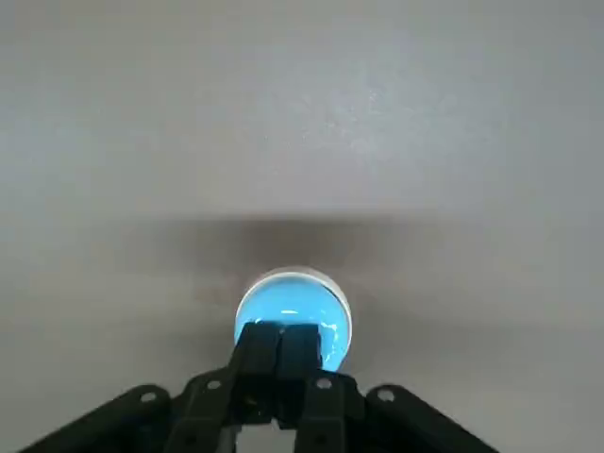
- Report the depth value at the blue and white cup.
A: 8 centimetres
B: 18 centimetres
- B
